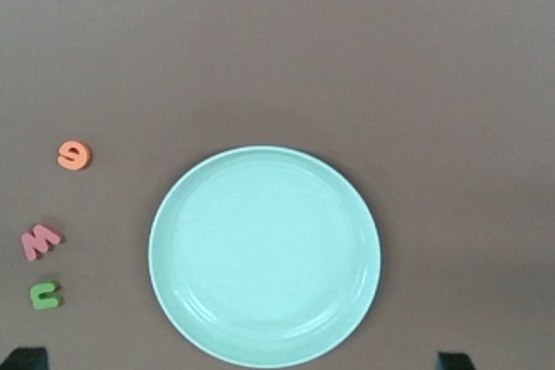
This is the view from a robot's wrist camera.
| the blue plate at pixel 265,248 width (centimeters) | 20 |
